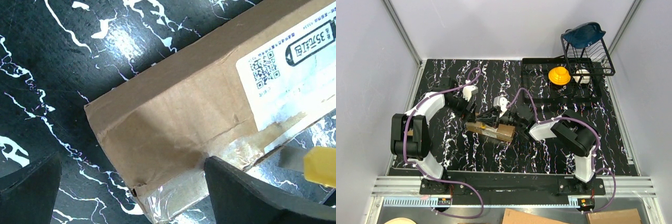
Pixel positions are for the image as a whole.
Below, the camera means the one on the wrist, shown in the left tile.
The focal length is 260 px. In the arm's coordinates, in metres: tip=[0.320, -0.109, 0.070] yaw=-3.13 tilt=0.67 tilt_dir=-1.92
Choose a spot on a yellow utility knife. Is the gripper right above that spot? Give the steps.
Yellow utility knife: at (326, 166)
Spot straight below the gripper: (134, 162)
Offset right in the image ≈ 0.089 m
Offset up in the image ≈ 0.006 m
Image right, in the arm's axes = (cos(yaw), sin(yaw)) = (cos(-3.13), sin(-3.13)) = (-1.000, -0.012)
Image up, in the arm's axes = (-sin(yaw), cos(yaw)) = (0.012, -1.000)
Move = offset right * image right + offset up * image up = 0.089 * (-1.000, -0.012) + 0.006 * (0.012, -1.000) = (-0.089, -0.007) m
New position = tip + move = (0.320, -0.109) + (-0.089, -0.007) = (0.231, -0.116) m
Length of the move = sqrt((-0.089)^2 + (-0.007)^2) = 0.089 m
Lined up (within 0.02 m)? 0.089 >= 0.02, so no
